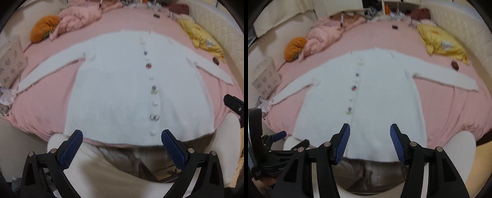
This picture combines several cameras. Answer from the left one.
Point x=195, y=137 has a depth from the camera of 9in.
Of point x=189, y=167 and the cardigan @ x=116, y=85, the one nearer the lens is point x=189, y=167.
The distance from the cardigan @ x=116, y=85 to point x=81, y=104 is 5in.
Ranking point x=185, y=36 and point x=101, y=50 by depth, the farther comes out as point x=185, y=36.
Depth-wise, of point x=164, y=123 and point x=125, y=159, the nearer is point x=164, y=123.
